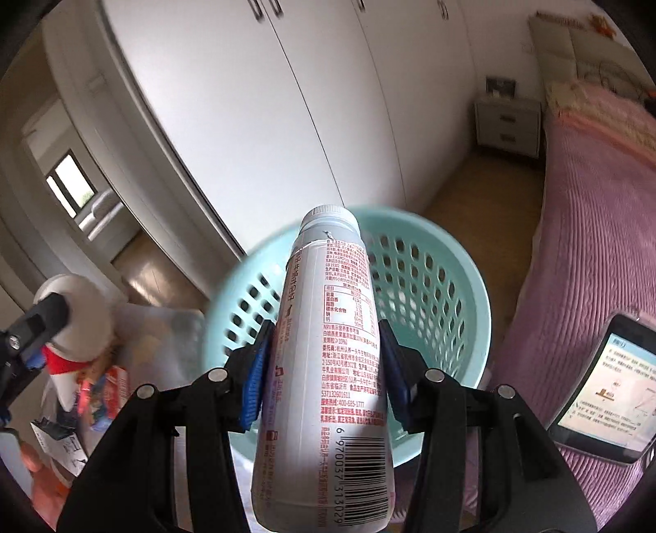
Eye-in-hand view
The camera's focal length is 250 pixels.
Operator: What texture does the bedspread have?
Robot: The bedspread has a ribbed texture of raised lines.
Operator: What's the range from the camera to the white plastic bottle at <328, 349>, in millimeters?
Robot: Its depth is about 90mm.
Operator: Where along the depth axis is point <387, 285>, counting from the camera, in millimeters?
Robot: The camera is 299mm from point <387, 285>.
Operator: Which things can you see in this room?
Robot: There is a bottle, a plastic basket, a bed, a nightstand, wardrobe doors, a phone-like screen and a gripper.
Operator: Can you tell how far the nightstand at <509, 122> is from the camera, in millimeters?
Robot: Estimated at 1082mm.
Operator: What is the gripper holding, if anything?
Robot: A white bottle with red print
